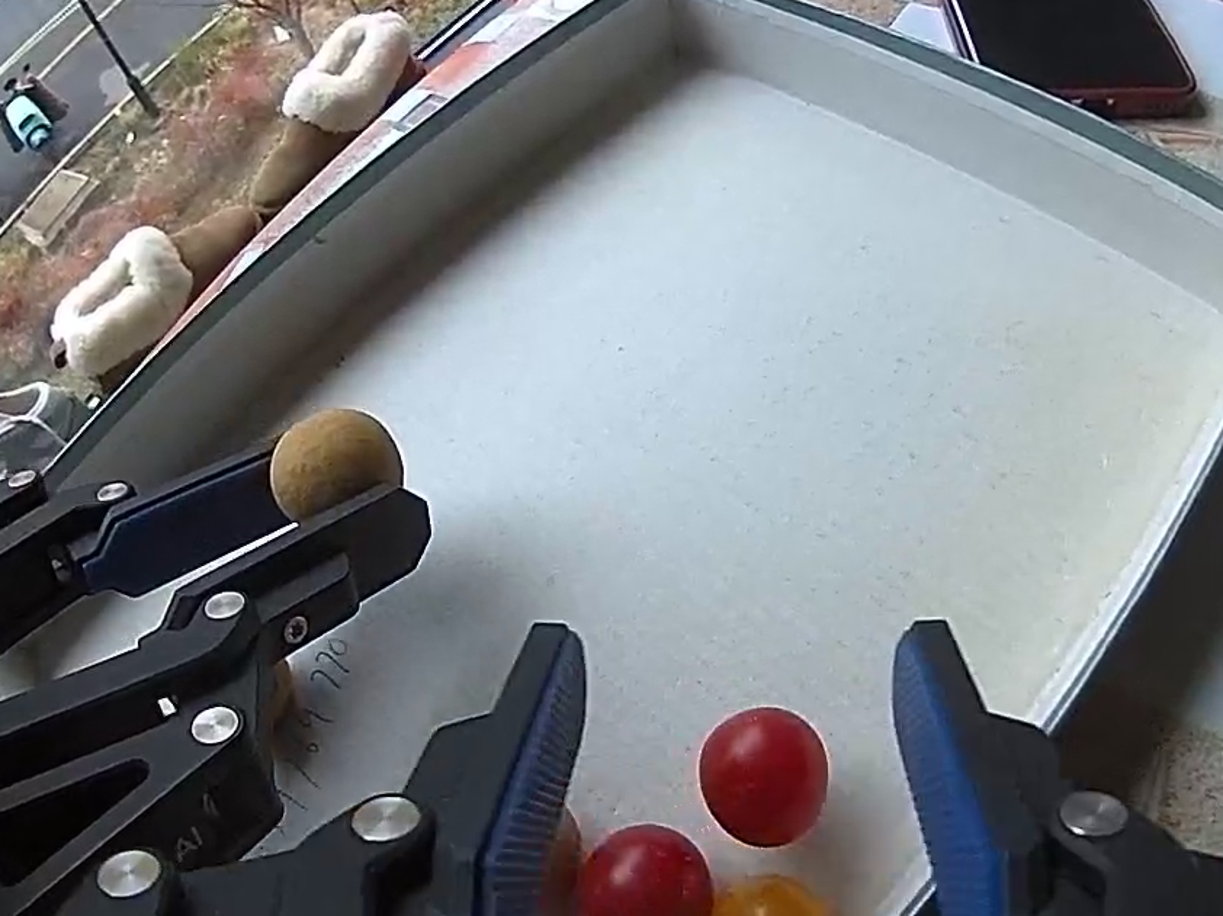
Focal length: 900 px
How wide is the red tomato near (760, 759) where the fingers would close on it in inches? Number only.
0.8
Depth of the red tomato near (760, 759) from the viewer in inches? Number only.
5.4
